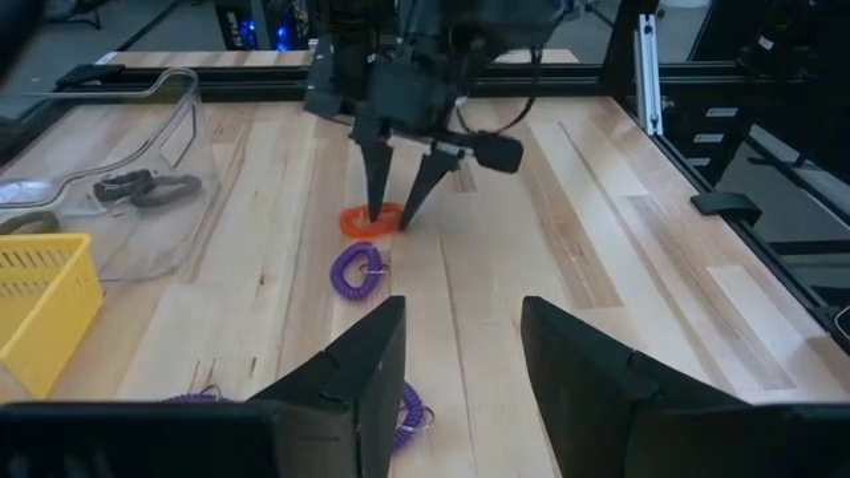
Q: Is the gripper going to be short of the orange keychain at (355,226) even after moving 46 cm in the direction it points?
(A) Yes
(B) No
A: (B)
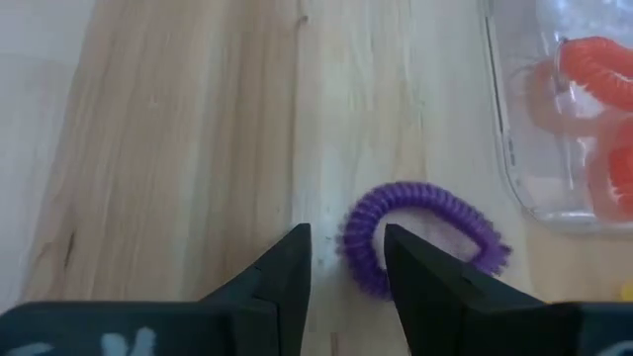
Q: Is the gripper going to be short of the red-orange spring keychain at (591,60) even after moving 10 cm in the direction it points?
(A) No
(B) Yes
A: (A)
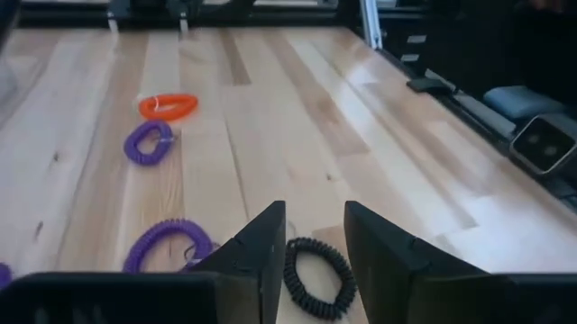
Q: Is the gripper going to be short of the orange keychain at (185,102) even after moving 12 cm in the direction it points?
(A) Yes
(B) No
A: (A)
